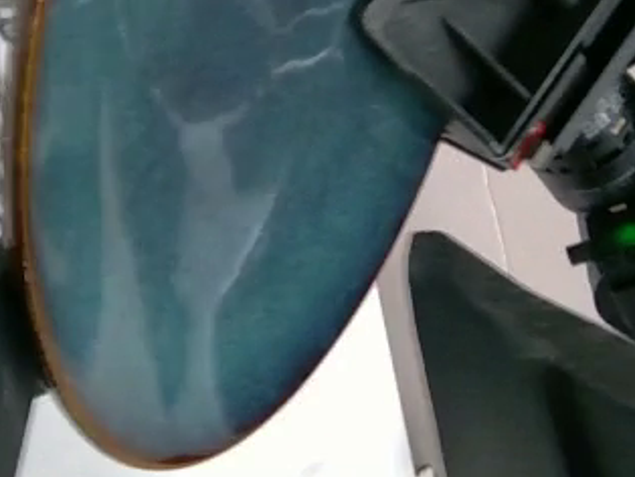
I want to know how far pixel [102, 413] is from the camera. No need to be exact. 162 millimeters
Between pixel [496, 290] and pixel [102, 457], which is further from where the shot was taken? pixel [102, 457]
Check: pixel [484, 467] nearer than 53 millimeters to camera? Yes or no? no
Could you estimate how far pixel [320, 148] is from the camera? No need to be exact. 238 millimeters
